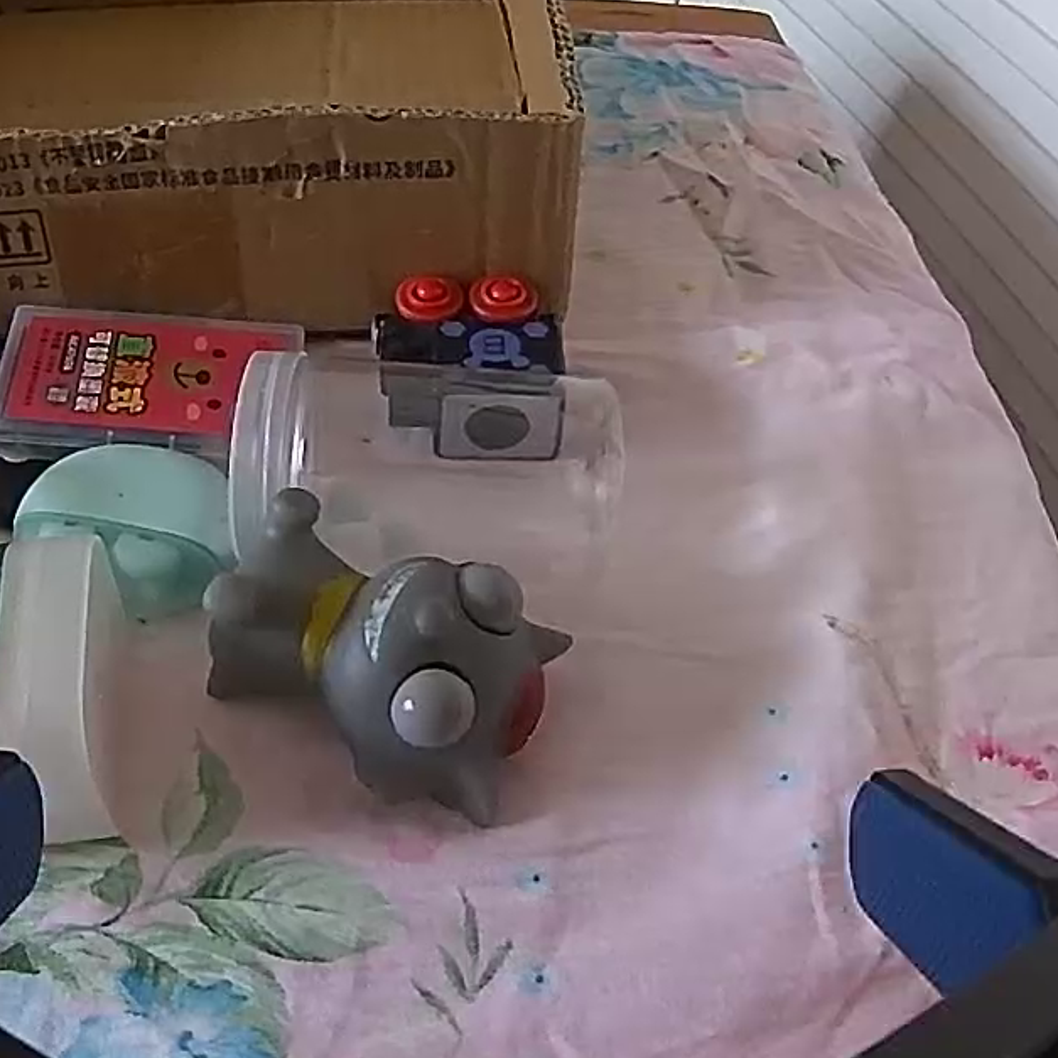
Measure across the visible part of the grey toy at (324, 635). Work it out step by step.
Actual size: about 7.5 cm
Opposite edges: (208, 587), (537, 723)
Size in pixels = sqrt((537 - 208)^2 + (723 - 587)^2) = 356 px
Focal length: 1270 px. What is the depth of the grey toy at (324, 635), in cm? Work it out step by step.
Distance = focal length * actual size / size in pixels = 1270 * 7.5 / 356 = 26.8 cm
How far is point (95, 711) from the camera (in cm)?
24.0
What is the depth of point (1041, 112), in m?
0.517
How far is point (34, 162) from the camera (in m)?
0.327
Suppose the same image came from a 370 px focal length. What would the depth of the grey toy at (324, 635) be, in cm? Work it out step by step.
Distance = focal length * actual size / size in pixels = 370 * 7.5 / 356 = 7.8 cm
